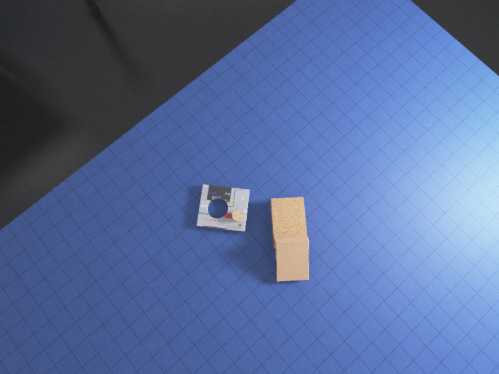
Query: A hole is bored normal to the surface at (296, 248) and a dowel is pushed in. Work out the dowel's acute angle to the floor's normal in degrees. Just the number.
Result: 30
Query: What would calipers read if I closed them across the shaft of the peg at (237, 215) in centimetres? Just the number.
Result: 2.0
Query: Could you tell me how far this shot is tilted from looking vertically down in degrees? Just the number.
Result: 12
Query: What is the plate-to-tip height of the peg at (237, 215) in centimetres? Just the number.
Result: 1.3
